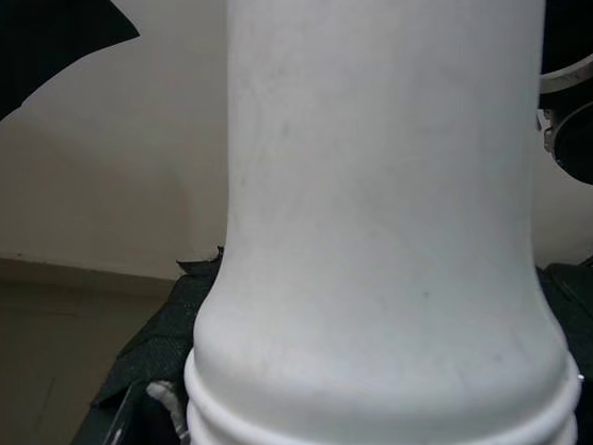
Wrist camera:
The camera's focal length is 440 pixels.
1. Is pixel 75,244 at a shallower depth than pixel 583,113?
no
2. What distance is pixel 124,390 from the camera at? Give it in inches.
The camera depth at pixel 124,390 is 2.4 in.
3. Camera-to-pixel 157,355 range? Give it in inches.
The depth of pixel 157,355 is 2.6 in.
4. So how far away from us is pixel 436,211 in this picture? Give it in inches.
Pixel 436,211 lies at roughly 2.2 in from the camera.
